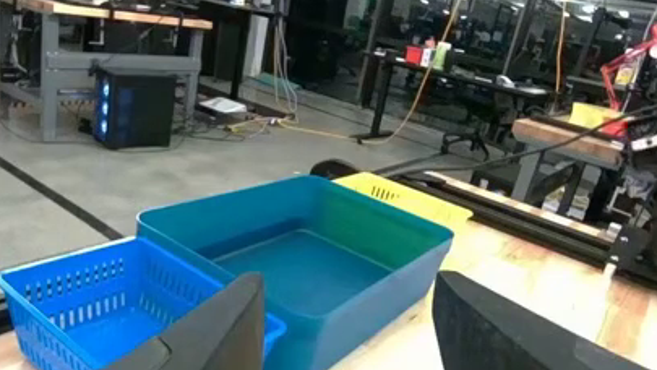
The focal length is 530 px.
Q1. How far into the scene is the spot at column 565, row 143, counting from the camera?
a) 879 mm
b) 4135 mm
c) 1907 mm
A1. c) 1907 mm

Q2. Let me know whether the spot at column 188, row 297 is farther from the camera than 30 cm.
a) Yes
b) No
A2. a) Yes

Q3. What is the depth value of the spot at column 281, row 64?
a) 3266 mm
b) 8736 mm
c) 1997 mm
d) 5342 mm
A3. d) 5342 mm

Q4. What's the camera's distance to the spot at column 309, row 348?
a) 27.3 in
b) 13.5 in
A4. b) 13.5 in

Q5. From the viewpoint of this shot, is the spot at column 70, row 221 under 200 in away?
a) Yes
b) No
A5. a) Yes

